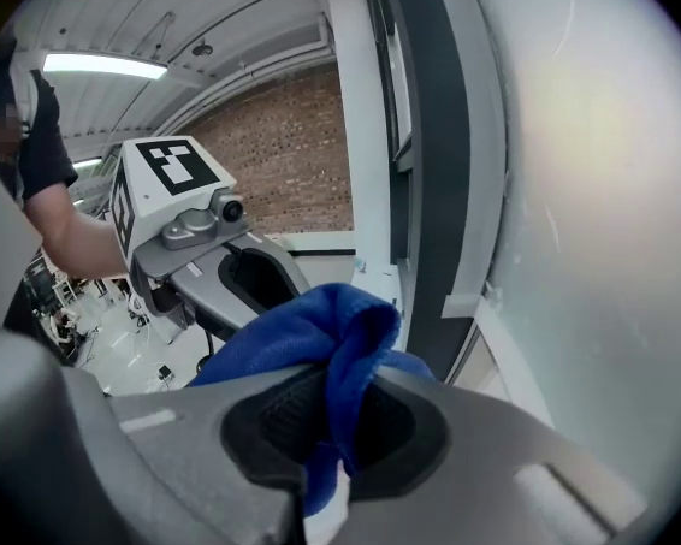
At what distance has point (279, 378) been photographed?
74 mm

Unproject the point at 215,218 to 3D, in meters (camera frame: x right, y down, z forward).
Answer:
(-0.095, -0.041, 0.119)

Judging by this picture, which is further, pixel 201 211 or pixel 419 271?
pixel 419 271

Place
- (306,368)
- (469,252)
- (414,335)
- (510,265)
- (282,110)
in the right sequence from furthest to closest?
(282,110)
(414,335)
(469,252)
(510,265)
(306,368)

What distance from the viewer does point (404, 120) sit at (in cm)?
73.7

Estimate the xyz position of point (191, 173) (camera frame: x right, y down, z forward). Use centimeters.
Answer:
(-11.2, -7.4, 10.4)

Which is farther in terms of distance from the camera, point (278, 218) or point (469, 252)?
point (278, 218)

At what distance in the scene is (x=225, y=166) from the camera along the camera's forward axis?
2.25 metres

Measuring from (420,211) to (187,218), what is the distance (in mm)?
252

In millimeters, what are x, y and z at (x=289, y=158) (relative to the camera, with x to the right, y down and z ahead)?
(-660, -1473, 2067)

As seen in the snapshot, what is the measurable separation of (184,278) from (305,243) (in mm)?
2564

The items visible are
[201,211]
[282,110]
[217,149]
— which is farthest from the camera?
[217,149]

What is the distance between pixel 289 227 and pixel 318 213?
50.5 centimetres

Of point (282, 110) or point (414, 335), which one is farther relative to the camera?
point (282, 110)

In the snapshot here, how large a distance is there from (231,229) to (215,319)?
7.6cm

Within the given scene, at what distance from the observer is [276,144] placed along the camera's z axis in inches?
78.90

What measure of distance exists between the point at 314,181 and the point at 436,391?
2451 millimetres

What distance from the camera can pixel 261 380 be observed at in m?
0.07

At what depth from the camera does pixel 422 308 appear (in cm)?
29.2

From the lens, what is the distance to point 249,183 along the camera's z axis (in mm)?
2320

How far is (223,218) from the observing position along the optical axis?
0.12 meters

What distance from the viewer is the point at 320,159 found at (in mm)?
2011

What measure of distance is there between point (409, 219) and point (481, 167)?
97.8 centimetres
